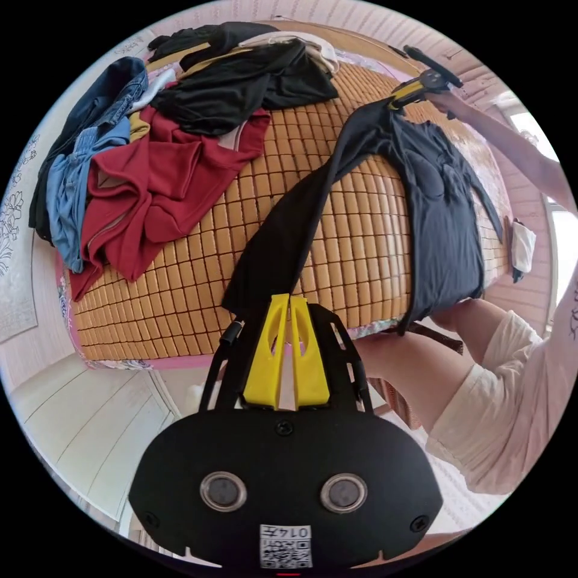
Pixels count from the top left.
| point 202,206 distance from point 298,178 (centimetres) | 16 |
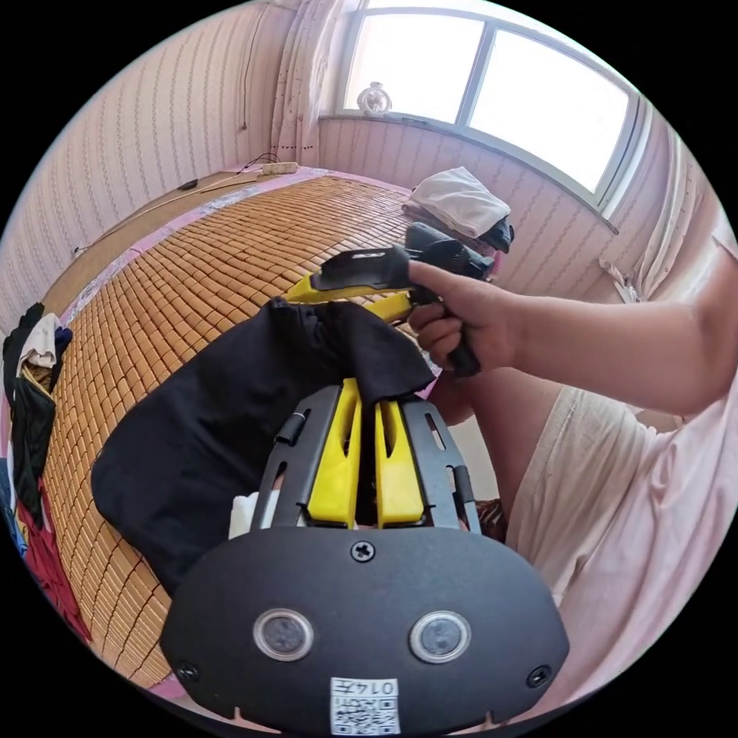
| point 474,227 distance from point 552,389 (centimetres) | 51 |
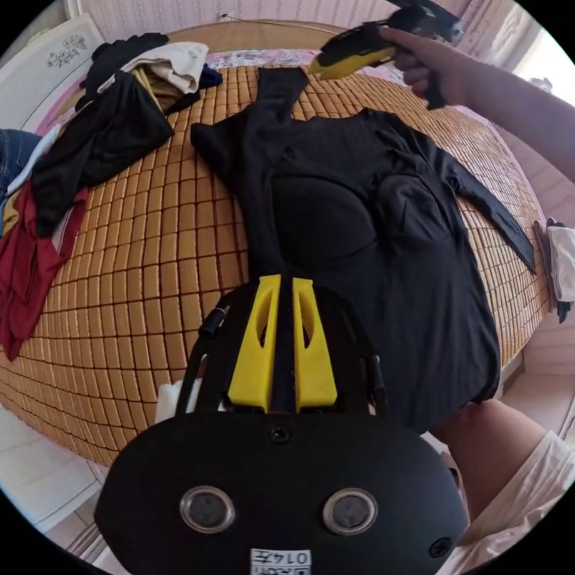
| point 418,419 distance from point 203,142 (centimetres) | 49 |
